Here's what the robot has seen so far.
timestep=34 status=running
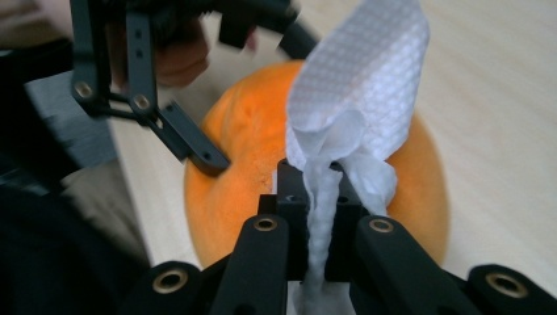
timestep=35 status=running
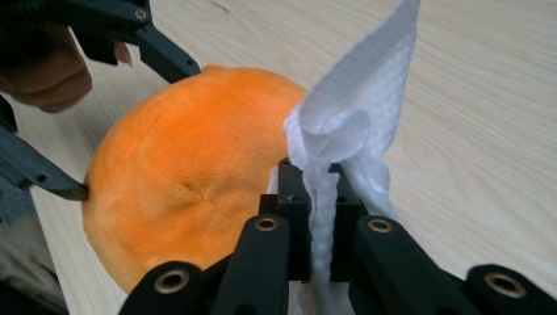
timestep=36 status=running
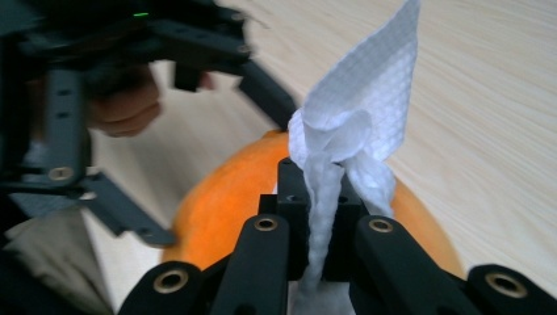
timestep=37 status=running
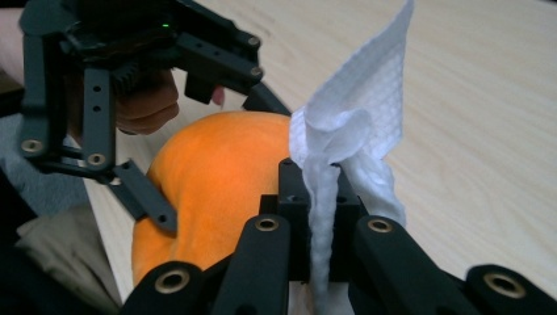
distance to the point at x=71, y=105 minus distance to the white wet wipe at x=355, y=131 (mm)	50
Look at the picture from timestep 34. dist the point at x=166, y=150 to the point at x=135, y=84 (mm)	115
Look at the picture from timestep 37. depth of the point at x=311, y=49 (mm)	353
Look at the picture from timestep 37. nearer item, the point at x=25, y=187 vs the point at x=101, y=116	point at x=101, y=116
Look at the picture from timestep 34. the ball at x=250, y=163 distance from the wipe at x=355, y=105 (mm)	43
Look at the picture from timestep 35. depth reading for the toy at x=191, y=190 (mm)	113
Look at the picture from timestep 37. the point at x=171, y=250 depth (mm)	103
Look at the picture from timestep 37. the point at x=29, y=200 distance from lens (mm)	1014
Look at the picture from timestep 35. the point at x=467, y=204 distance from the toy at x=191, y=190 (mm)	177
